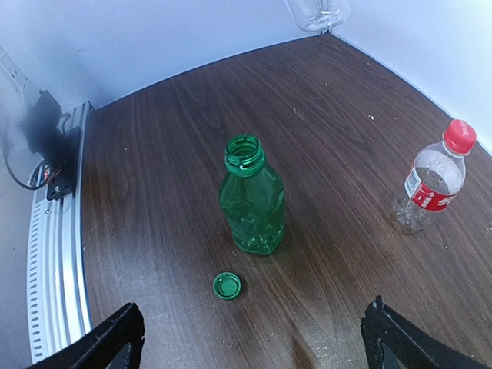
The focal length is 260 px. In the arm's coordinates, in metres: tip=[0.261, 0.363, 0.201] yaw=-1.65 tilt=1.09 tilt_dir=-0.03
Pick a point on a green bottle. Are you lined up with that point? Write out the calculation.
Green bottle: pixel (251, 195)
Going straight down, the gripper lands at: (272, 346)
Offset right in the image ≈ -0.008 m
Offset up in the image ≈ 0.110 m
Image right, in the arm's axes = (cos(yaw), sin(yaw)) = (cos(-1.65), sin(-1.65)) = (-0.079, -0.997)
Image up, in the arm's axes = (-sin(yaw), cos(yaw)) = (0.997, -0.079)
Move = offset right × image right + offset up × image up = -0.008 × (-0.079, -0.997) + 0.110 × (0.997, -0.079) = (0.110, -0.001) m
Goal = tip + move = (0.261, 0.363) + (0.110, -0.001) = (0.371, 0.362) m
Distance to move = √(0.110² + (-0.001)²) = 0.110 m
Lined up (within 0.02 m)? 0.110 ≥ 0.02, so no
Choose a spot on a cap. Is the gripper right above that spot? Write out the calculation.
Cap: pixel (460, 136)
Going straight down, the gripper lands at: (272, 346)
Offset right in the image ≈ 0.181 m
Offset up in the image ≈ 0.125 m
Image right, in the arm's axes = (cos(yaw), sin(yaw)) = (cos(-1.65), sin(-1.65)) = (-0.079, -0.997)
Image up, in the arm's axes = (-sin(yaw), cos(yaw)) = (0.997, -0.079)
Move = offset right × image right + offset up × image up = 0.181 × (-0.079, -0.997) + 0.125 × (0.997, -0.079) = (0.110, -0.190) m
Goal = tip + move = (0.261, 0.363) + (0.110, -0.190) = (0.371, 0.173) m
Distance to move = √(0.110² + (-0.190)²) = 0.220 m
Lined up (within 0.02 m)? 0.220 ≥ 0.02, so no
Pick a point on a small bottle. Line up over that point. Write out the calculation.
Small bottle: pixel (434, 180)
Going straight down, the gripper lands at: (272, 346)
Offset right in the image ≈ 0.171 m
Offset up in the image ≈ 0.118 m
Image right, in the arm's axes = (cos(yaw), sin(yaw)) = (cos(-1.65), sin(-1.65)) = (-0.079, -0.997)
Image up, in the arm's axes = (-sin(yaw), cos(yaw)) = (0.997, -0.079)
Move = offset right × image right + offset up × image up = 0.171 × (-0.079, -0.997) + 0.118 × (0.997, -0.079) = (0.104, -0.180) m
Goal = tip + move = (0.261, 0.363) + (0.104, -0.180) = (0.365, 0.183) m
Distance to move = √(0.104² + (-0.180)²) = 0.208 m
Lined up already (within 0.02 m)? 0.208 ≥ 0.02, so no
